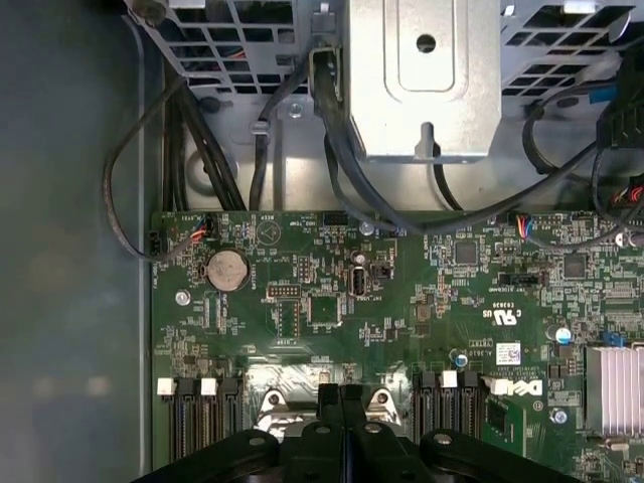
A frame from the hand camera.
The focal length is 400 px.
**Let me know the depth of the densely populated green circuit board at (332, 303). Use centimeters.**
20.5 cm

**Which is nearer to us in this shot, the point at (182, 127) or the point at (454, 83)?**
The point at (454, 83)

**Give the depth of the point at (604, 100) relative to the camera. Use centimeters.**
19.7 cm

